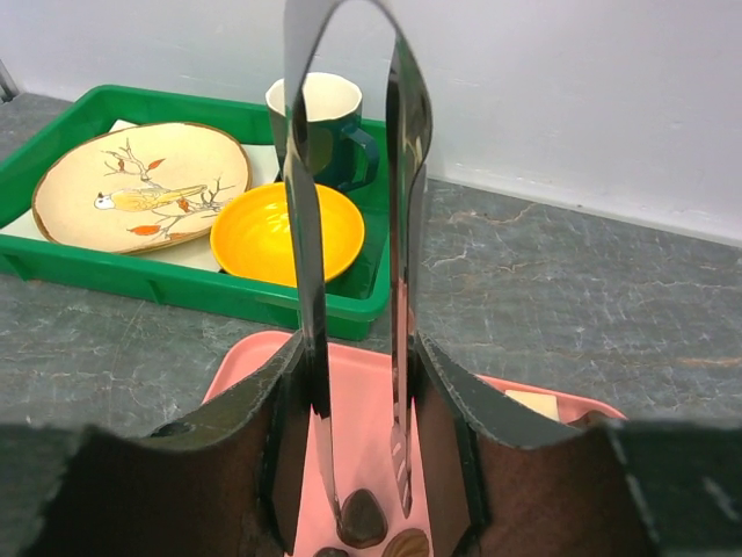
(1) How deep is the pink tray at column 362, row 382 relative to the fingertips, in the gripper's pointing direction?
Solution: 3.2 inches
